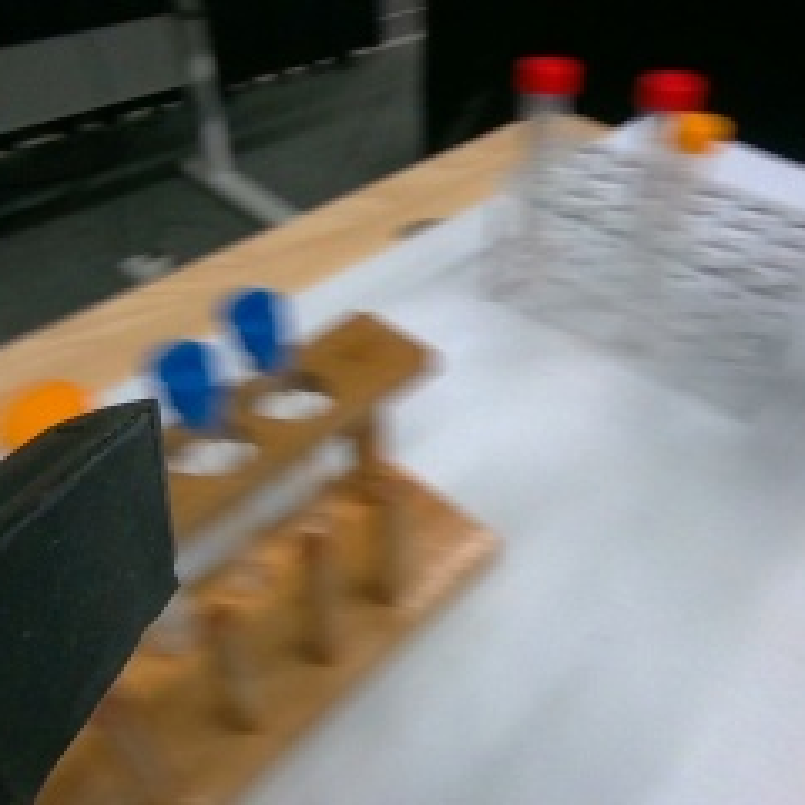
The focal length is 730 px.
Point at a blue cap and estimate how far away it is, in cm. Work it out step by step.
Location: (189, 373)
Edge pixels: (175, 342), (211, 425)
Span in the image = √((211 - 175)² + (425 - 342)²) = 90 px
Real span ≈ 2.2 cm
Depth = focal length × real span / span in the image = 730 × 2.2 / 90 = 17.8 cm
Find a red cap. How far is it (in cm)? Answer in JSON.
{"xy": [548, 75], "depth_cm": 32.3}
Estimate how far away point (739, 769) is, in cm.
22.6
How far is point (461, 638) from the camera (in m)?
0.256
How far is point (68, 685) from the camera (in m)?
0.070
